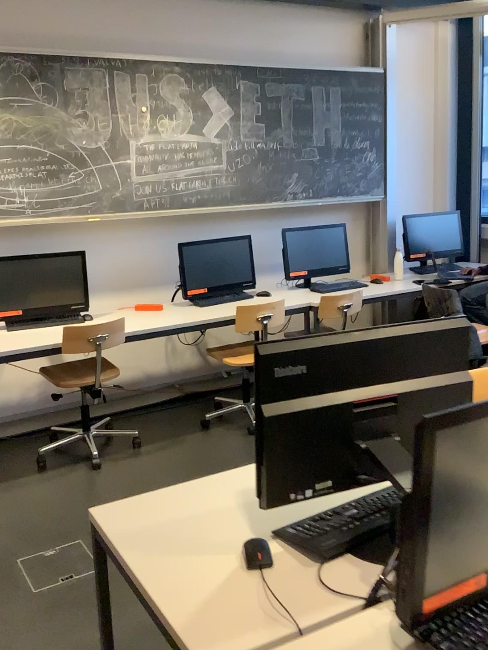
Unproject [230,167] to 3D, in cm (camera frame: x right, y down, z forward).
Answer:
(-10, -114, 487)

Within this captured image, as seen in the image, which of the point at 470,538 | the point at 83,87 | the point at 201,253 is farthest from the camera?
the point at 201,253

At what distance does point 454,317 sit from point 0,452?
3.20 metres

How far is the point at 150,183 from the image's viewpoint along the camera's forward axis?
4.56 m

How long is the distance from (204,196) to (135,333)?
1.24 meters

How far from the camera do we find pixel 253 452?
61.8 inches

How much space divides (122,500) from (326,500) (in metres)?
0.54

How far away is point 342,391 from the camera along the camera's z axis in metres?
1.58

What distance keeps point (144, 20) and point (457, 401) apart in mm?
3898

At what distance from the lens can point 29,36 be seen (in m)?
4.20

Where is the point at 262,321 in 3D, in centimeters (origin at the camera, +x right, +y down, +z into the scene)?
(12, -2, 421)

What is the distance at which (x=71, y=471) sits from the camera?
149 inches

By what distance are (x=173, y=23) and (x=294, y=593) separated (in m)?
4.29

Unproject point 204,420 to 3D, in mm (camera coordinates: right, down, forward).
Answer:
(-256, 627, 4539)

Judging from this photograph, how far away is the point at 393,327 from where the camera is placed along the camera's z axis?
5.37ft

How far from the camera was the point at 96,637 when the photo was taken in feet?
7.89

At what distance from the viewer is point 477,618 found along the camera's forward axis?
125cm

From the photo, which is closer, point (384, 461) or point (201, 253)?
point (384, 461)

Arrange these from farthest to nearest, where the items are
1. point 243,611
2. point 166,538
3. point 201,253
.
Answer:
point 201,253
point 166,538
point 243,611

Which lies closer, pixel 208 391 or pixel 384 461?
pixel 384 461

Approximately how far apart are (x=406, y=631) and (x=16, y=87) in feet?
12.4

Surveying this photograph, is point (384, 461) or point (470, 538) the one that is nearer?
point (470, 538)

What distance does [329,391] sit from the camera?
1578mm
